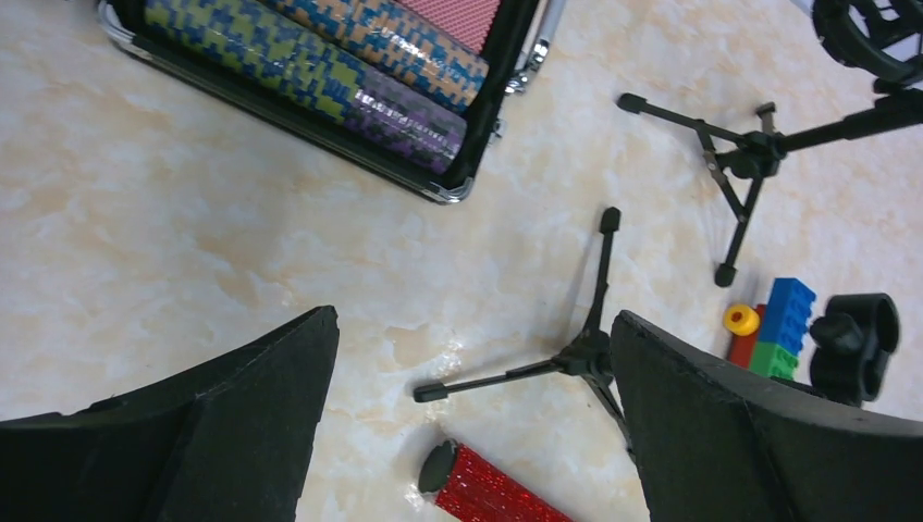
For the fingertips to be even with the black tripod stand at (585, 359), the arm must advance 7.7 cm.
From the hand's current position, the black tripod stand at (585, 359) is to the right.
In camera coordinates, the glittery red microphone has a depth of 29.2 cm.
